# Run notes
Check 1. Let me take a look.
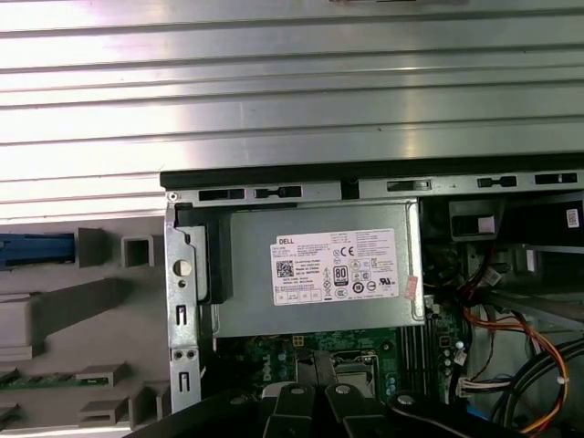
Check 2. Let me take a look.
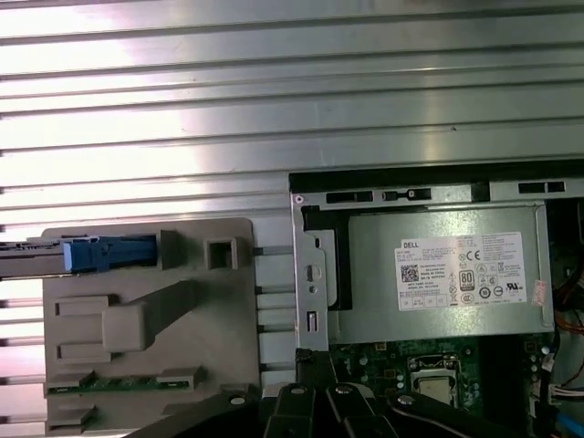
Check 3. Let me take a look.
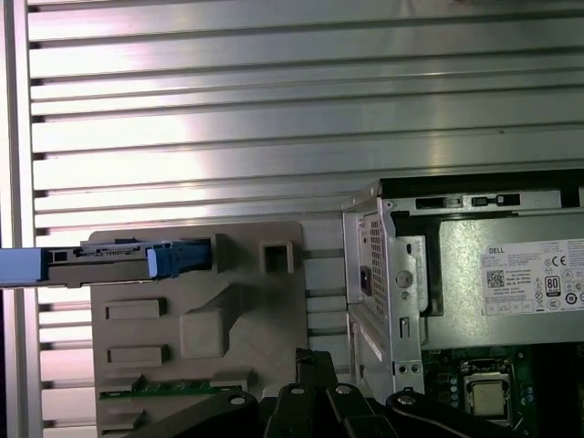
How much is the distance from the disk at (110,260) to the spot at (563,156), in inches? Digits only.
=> 17.1
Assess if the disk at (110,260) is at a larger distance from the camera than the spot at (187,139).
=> No.
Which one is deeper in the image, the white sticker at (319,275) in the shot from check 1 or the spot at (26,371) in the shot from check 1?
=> spot at (26,371) in the shot from check 1
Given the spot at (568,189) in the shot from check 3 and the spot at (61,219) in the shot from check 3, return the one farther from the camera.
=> spot at (61,219) in the shot from check 3
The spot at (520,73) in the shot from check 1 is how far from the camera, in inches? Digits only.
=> 15.5
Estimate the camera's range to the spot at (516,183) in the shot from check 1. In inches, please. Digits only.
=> 8.5
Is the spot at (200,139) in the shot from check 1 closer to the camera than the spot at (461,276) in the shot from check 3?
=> No.
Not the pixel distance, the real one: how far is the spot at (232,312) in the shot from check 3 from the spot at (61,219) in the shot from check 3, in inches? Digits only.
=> 8.7
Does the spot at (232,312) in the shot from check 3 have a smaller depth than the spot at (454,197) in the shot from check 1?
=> No.
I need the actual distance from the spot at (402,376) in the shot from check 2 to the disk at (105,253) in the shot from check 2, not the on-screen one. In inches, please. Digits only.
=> 11.2
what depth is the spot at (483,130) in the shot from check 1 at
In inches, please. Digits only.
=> 15.4
